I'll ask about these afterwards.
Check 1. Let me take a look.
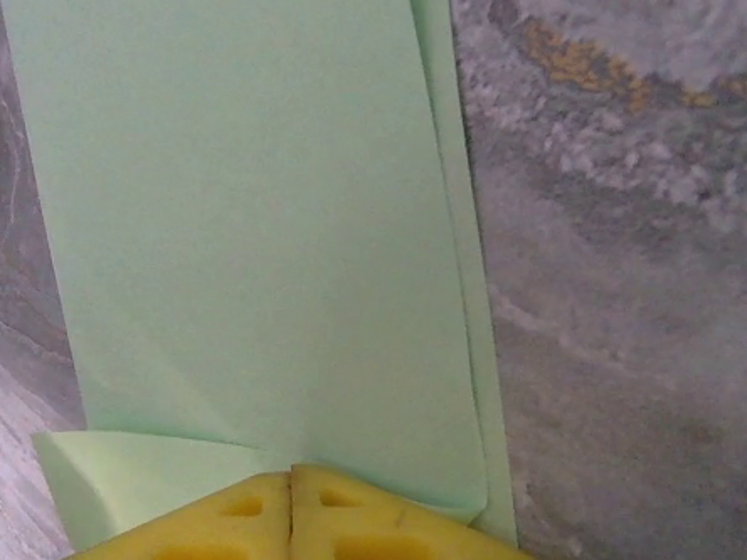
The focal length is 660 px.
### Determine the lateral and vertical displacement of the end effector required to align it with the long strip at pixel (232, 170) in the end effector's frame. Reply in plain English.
Needs 0.8 centimeters to the left and 4.3 centimeters up to point at the long strip at pixel (232, 170).

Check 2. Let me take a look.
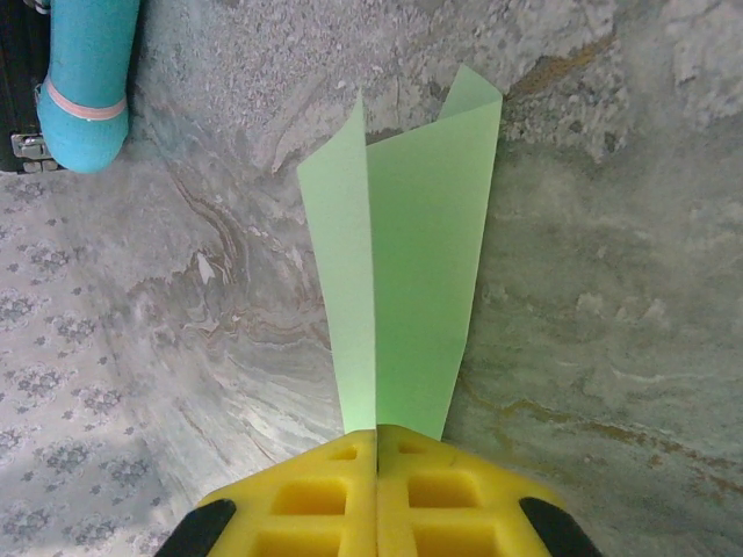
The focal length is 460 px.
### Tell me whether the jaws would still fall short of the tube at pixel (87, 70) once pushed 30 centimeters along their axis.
Nope.

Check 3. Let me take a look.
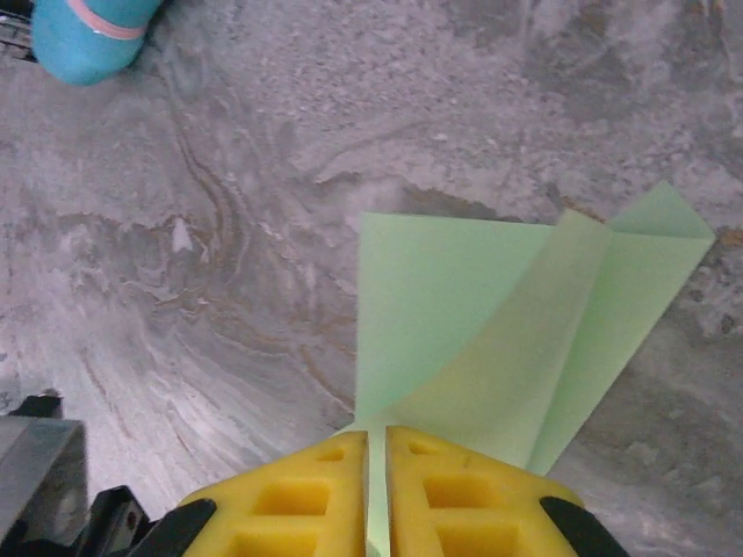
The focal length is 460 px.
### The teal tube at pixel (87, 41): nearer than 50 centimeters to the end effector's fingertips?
Yep.

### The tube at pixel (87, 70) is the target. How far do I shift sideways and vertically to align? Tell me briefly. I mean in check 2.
I'd say 14.0 centimeters to the left and 7.1 centimeters up.

